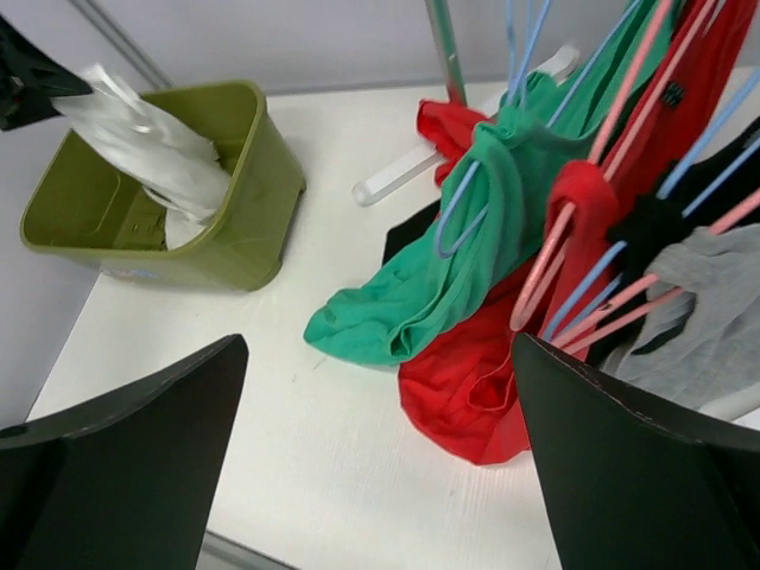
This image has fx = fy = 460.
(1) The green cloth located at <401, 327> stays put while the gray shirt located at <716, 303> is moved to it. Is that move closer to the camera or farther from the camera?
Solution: farther
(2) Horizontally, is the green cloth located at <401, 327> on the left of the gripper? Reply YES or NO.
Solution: NO
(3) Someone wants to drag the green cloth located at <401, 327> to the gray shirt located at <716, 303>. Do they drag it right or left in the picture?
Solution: right
